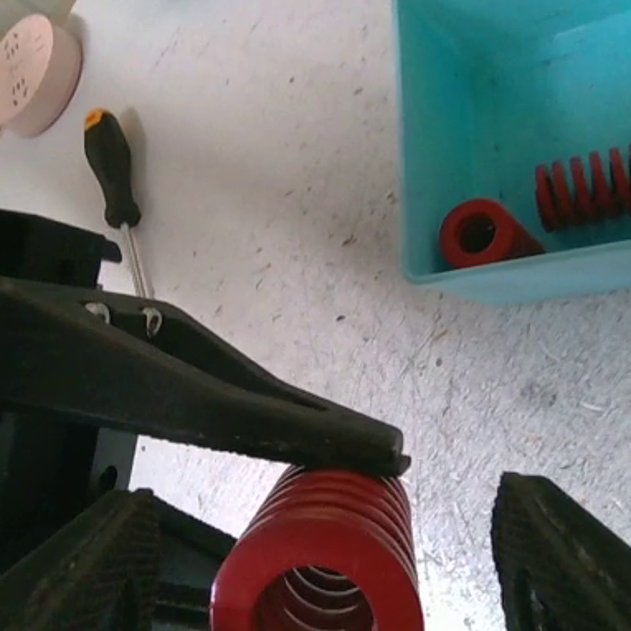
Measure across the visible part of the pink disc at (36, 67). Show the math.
Actual span ≈ 9.4 cm
Edges: (7, 129), (56, 26)
Span in pixels = sqrt((56 - 7)^2 + (129 - 26)^2) = 114 px
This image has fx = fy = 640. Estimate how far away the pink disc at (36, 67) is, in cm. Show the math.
Depth = focal length * actual span / span in pixels = 640 * 9.4 / 114 = 52.8 cm
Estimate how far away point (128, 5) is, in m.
0.515
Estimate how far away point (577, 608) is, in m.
0.064
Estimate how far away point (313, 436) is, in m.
0.108
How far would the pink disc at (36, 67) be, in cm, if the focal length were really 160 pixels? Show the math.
Depth = focal length * actual span / span in pixels = 160 * 9.4 / 114 = 13.2 cm
